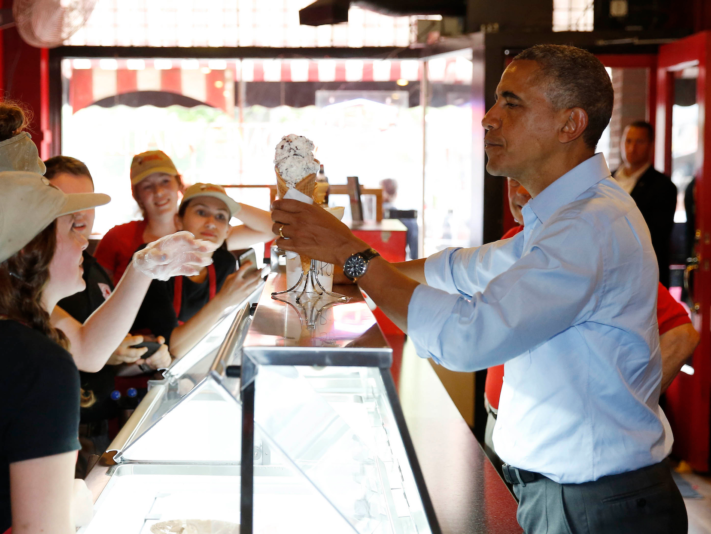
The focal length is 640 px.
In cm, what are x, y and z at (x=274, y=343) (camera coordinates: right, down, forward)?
(-13, 12, 101)

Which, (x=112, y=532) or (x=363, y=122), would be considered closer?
(x=112, y=532)

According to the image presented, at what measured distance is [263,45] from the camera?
6020 millimetres

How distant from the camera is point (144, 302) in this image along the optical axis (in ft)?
8.58

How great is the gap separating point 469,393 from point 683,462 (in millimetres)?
1363

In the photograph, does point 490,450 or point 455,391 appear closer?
point 490,450

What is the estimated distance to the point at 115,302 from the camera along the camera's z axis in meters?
1.98

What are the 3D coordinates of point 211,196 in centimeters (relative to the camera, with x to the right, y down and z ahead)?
(-66, -33, 295)

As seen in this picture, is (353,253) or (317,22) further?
(317,22)

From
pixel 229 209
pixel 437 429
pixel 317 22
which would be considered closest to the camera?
pixel 437 429

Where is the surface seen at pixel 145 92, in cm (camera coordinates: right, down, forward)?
(-202, -168, 618)

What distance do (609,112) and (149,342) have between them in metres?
1.78

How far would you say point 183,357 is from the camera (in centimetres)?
172

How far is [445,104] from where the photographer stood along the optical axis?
5660 millimetres

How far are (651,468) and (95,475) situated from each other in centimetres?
128

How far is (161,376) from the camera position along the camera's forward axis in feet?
7.01

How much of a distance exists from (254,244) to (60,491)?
2.48m

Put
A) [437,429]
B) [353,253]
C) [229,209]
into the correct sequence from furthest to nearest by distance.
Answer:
1. [229,209]
2. [437,429]
3. [353,253]

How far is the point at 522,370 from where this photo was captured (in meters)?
1.32

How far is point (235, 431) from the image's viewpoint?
160 centimetres

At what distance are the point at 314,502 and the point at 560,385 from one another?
2.01ft

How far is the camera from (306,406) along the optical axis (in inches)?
45.2

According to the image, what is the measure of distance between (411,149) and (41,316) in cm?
541
